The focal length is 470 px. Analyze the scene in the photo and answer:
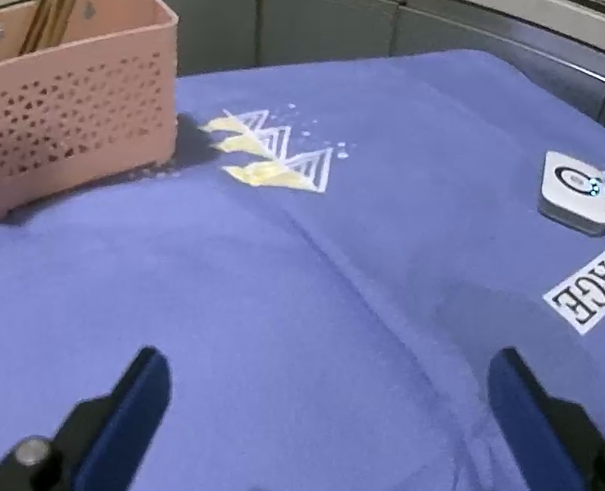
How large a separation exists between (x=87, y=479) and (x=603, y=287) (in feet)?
1.020

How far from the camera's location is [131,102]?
11.27 inches

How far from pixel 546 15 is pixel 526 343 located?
20.28 inches

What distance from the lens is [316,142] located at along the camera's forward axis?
36.8cm

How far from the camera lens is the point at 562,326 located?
24.1 cm

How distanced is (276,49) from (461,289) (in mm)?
876

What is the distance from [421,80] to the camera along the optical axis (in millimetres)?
507

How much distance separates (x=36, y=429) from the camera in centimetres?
17.1

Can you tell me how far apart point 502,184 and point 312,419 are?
0.828ft

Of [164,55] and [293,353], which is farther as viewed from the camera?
[164,55]

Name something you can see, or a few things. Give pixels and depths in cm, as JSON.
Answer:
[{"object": "blue tablecloth", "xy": [321, 276], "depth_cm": 25.5}, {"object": "pink perforated basket", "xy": [63, 124], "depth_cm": 26.5}]

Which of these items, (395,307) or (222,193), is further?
(222,193)

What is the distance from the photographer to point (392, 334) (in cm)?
22.8

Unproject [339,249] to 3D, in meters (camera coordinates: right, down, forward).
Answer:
(0.022, 0.002, 0.272)

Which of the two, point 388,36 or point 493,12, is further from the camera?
point 388,36

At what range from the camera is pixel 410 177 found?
0.339 m

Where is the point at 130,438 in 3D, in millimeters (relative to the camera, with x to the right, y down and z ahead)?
(-36, 40, 87)

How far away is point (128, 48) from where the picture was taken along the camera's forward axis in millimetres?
261
